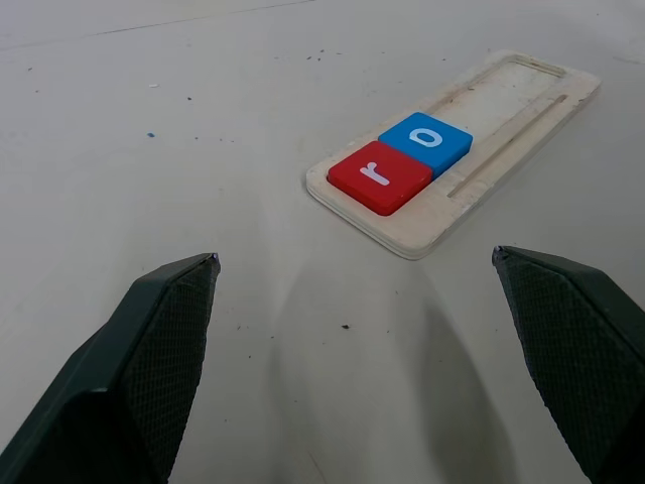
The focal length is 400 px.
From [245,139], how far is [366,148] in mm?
62

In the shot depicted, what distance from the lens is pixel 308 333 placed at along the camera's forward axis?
13.0cm

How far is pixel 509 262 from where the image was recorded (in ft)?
0.311

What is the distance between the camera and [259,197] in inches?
6.78

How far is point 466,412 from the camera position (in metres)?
0.111

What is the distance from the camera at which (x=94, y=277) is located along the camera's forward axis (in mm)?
149

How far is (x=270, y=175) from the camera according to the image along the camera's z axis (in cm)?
18.1

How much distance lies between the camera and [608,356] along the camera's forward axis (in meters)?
0.062

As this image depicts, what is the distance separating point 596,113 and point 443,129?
0.093m

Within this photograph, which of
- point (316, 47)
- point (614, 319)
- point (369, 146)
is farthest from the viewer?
point (316, 47)

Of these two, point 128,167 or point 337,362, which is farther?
point 128,167

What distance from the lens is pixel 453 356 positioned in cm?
12.2

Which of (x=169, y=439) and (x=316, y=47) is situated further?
(x=316, y=47)

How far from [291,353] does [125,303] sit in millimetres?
66

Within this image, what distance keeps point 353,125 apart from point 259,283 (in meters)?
0.104

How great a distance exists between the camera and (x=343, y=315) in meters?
0.134

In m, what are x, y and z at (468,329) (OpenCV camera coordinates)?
(0.046, 0.027, 0.128)

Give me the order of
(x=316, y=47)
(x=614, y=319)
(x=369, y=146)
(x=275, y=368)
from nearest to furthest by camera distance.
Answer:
(x=614, y=319) < (x=275, y=368) < (x=369, y=146) < (x=316, y=47)

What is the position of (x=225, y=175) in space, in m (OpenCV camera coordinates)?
(-0.046, -0.032, 0.180)

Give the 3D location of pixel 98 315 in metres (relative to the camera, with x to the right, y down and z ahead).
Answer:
(-0.080, 0.024, 0.138)

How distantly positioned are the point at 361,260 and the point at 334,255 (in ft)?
0.035

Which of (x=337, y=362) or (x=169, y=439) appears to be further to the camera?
(x=337, y=362)
